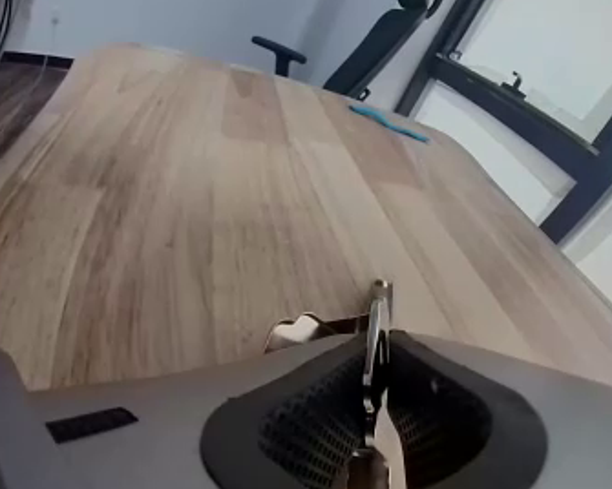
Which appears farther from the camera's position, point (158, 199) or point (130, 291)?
point (158, 199)

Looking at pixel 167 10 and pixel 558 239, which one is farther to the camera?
pixel 167 10

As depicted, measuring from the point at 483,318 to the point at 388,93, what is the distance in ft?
3.979

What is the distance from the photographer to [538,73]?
0.586 metres

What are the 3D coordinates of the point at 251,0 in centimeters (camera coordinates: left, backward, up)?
(38.6, -121.4, 132.3)

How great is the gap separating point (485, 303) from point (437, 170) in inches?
10.57

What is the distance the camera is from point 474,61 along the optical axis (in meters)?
0.827

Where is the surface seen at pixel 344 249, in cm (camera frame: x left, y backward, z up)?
(-2.9, -21.1, -0.4)

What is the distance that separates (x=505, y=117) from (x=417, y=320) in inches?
35.78

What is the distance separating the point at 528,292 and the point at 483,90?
90.3 cm

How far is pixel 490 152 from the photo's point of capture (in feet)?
2.579

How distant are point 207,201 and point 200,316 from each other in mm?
89

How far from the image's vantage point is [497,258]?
271 millimetres

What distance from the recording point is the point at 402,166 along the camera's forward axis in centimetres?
36.1

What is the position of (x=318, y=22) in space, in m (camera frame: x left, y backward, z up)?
(-0.010, -1.315, 1.285)

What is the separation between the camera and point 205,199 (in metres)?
0.202

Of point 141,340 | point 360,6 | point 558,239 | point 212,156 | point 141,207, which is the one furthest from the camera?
point 360,6

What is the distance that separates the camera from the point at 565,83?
50.6 cm

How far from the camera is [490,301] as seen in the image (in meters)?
0.214

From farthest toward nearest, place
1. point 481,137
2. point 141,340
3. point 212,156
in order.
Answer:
1. point 481,137
2. point 212,156
3. point 141,340

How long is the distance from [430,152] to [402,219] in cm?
27.8

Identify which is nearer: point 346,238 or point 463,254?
point 346,238

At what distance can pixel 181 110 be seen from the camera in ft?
0.905
